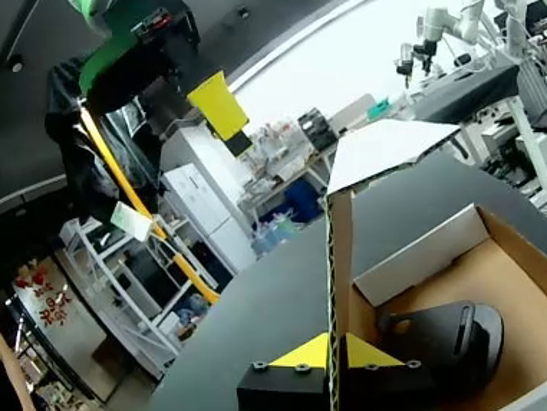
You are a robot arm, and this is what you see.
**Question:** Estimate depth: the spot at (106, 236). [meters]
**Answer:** 3.020 m.

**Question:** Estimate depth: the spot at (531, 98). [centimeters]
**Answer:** 124.5 cm.

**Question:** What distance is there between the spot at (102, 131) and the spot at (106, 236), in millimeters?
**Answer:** 2192 mm.

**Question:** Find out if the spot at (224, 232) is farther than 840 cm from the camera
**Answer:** Nope.

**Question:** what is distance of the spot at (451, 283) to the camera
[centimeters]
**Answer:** 21.4 cm.

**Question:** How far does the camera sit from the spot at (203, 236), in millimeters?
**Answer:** 4165 mm.

